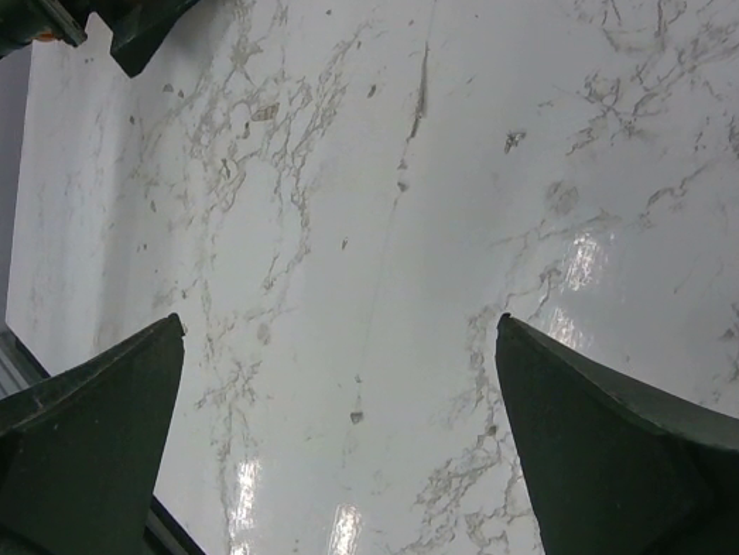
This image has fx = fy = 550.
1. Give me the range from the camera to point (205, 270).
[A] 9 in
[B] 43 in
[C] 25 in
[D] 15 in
D
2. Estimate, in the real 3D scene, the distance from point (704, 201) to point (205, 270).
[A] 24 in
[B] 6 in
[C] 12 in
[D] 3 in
C
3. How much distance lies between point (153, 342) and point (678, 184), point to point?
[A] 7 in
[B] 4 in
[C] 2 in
A
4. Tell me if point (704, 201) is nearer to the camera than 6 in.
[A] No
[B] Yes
A
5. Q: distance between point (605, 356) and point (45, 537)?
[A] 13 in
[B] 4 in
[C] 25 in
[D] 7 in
D
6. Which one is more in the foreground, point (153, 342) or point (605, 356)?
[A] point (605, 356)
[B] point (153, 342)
B
